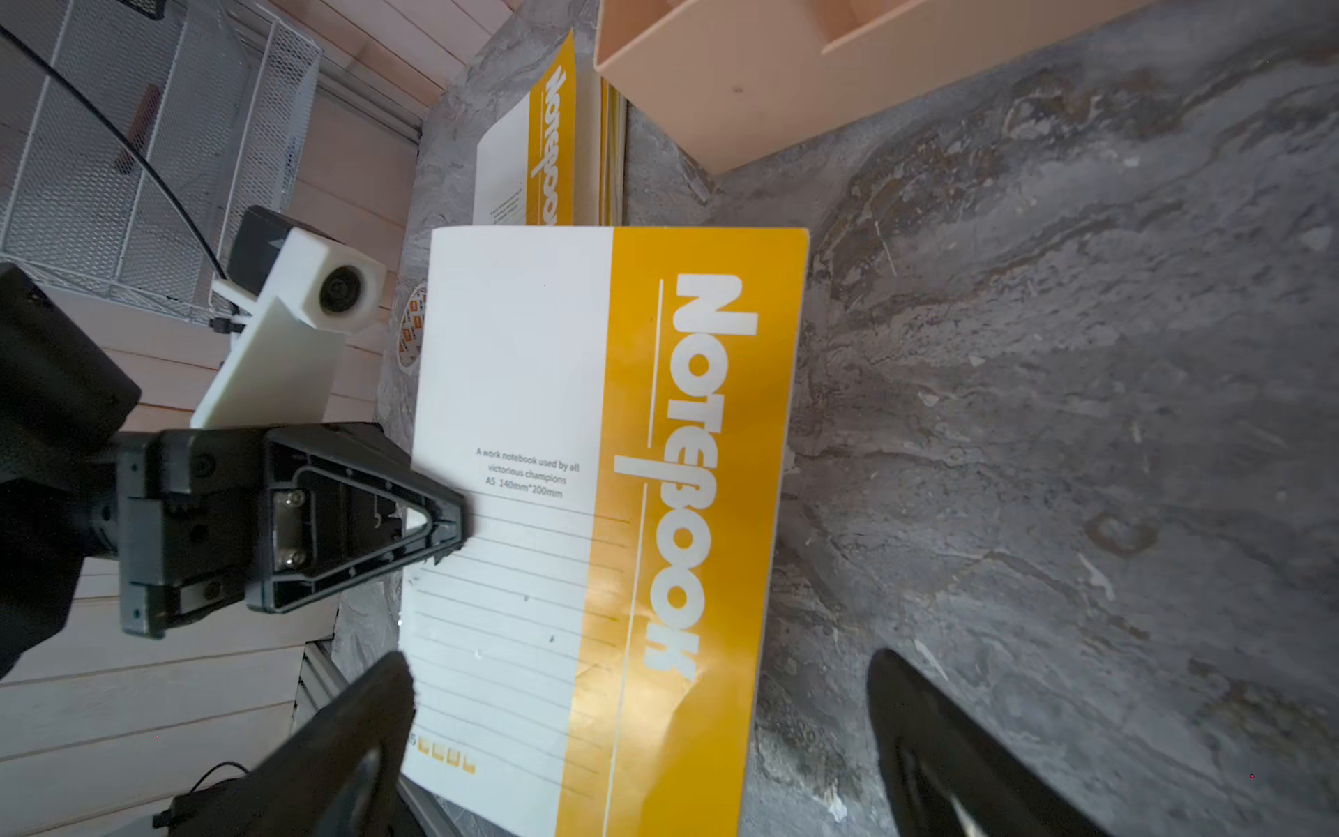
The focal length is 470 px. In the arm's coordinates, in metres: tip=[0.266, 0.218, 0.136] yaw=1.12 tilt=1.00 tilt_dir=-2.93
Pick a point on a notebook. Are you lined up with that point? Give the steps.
Notebook: at (607, 373)
Going straight down, the gripper lands at: (868, 620)
Offset right in the picture ≈ -0.042 m
Offset up in the picture ≈ 0.078 m
Picture right, in the arm's axes = (cos(yaw), sin(yaw)) = (cos(1.12), sin(1.12)) = (0.436, 0.900)
Picture up, in the arm's axes = (-sin(yaw), cos(yaw)) = (-0.900, 0.436)
Move = offset right × picture right + offset up × picture up = -0.042 × (0.436, 0.900) + 0.078 × (-0.900, 0.436) = (-0.089, -0.004) m
Goal = tip + move = (0.266, 0.218) + (-0.089, -0.004) = (0.177, 0.214) m
Distance to move = √((-0.089)² + (-0.004)²) = 0.089 m
Lined up (within 0.02 m)? 0.089 ≥ 0.02, so no
